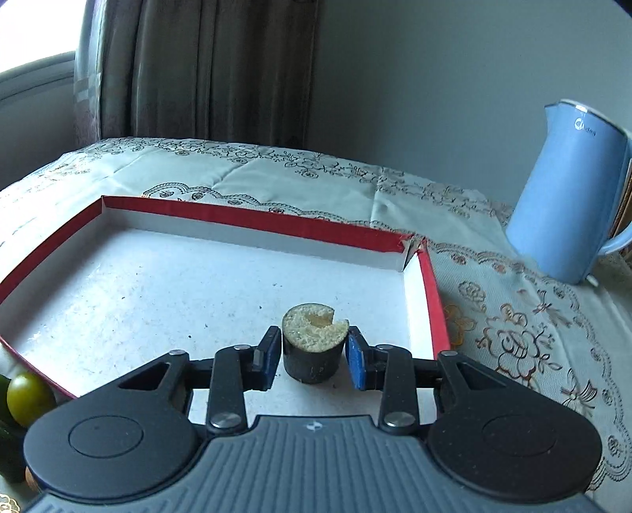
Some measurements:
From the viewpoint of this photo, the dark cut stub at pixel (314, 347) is 14.0 cm away.
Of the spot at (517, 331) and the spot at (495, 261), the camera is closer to the spot at (517, 331).
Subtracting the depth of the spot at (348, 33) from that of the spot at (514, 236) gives -53.9 cm.
